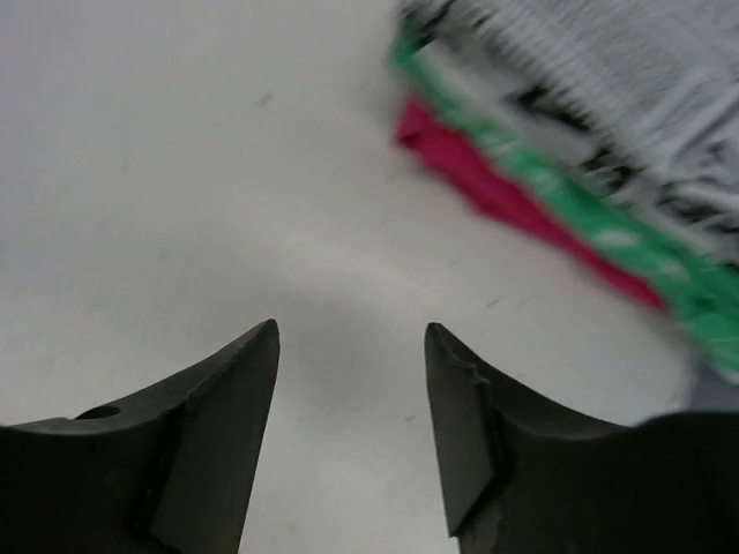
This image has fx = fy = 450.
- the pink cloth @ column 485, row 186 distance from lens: 0.304m.
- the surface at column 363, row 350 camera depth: 0.338m.
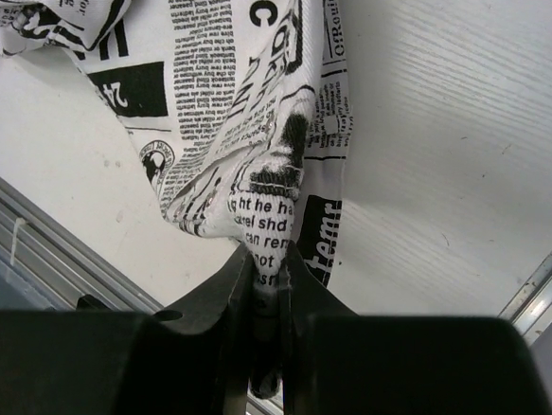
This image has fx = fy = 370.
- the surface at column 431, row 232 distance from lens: 0.243m.
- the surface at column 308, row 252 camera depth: 0.182m.
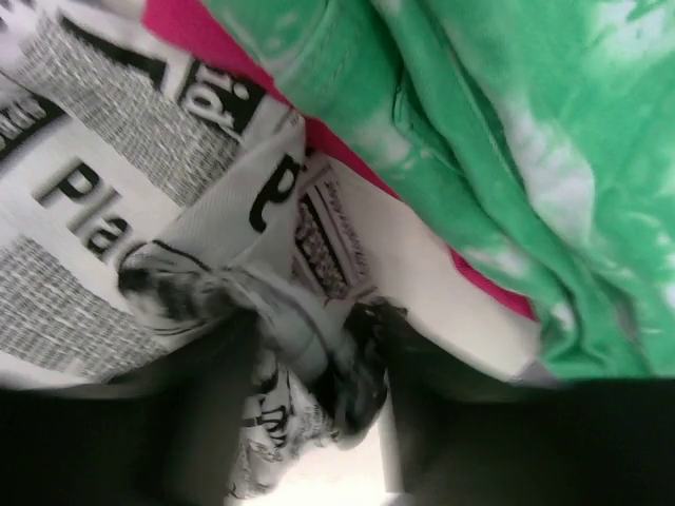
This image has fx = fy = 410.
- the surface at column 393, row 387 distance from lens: 0.119m.
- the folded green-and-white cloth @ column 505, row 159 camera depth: 0.123m.
